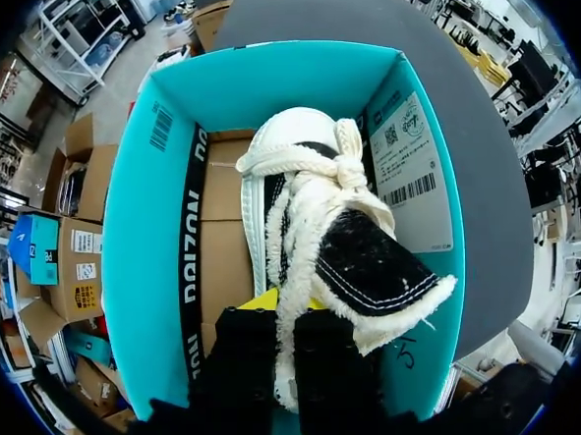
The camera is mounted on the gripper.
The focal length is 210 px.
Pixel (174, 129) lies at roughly 16cm from the camera.
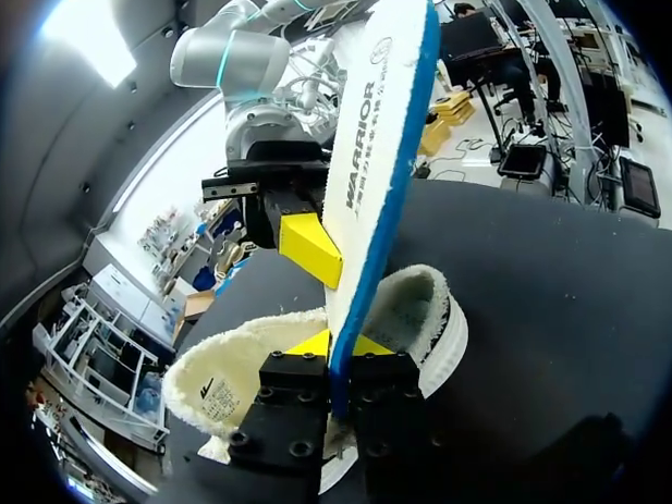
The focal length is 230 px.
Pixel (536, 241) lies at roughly 14cm from the camera.
